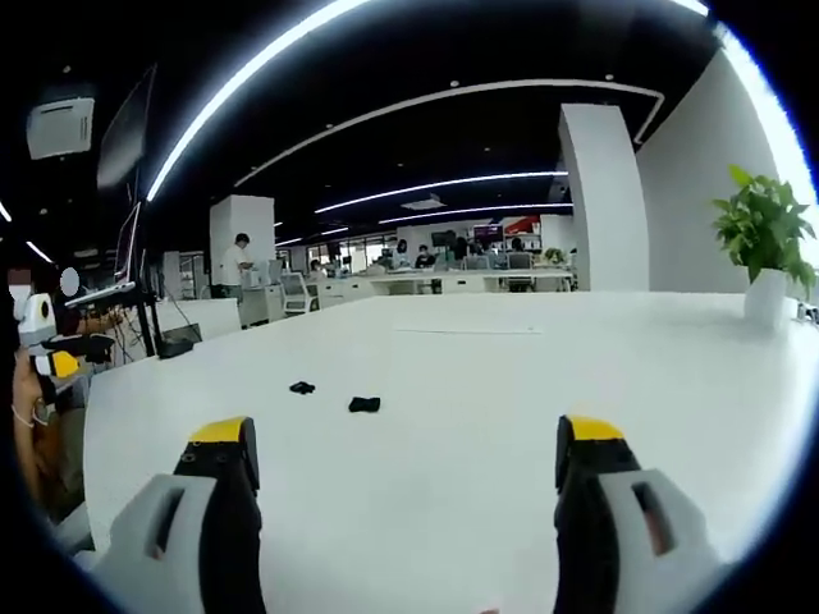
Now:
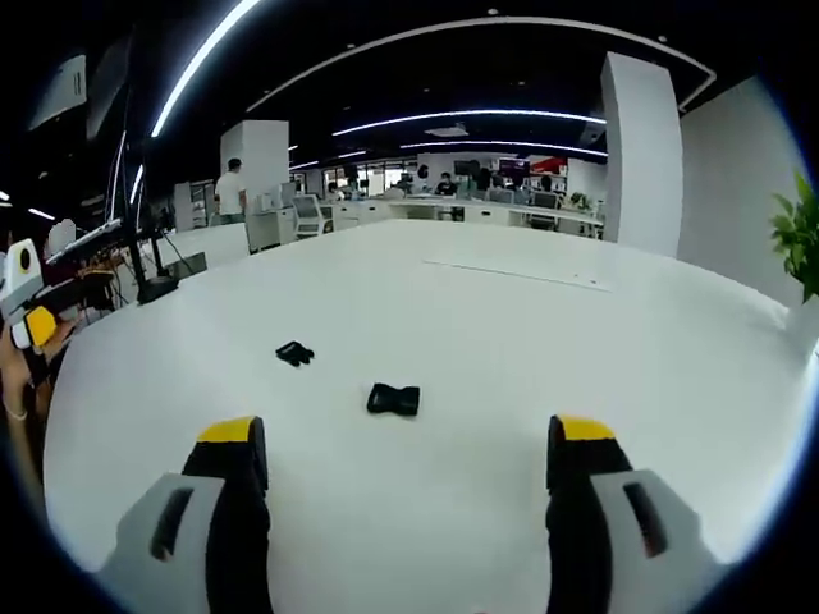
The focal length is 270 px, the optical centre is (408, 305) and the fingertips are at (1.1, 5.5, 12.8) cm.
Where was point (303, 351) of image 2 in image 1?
[308, 386]
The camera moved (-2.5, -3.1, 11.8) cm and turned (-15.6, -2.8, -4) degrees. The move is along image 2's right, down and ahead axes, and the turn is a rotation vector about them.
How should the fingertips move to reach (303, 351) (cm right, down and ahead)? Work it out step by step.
Same point in image 1: (308, 386)
Lens distortion: too large to triangulate
Estimated depth ≈ 19.9 cm
Right of the camera ≈ -8.2 cm
Down from the camera ≈ 3.6 cm
From the fingertips = (right, down, depth) - fingertips = (-8.2, 3.6, 19.9) - (1.1, 5.5, 12.8) = (-9.3, -1.9, 7.1) cm
Between the fingers? no
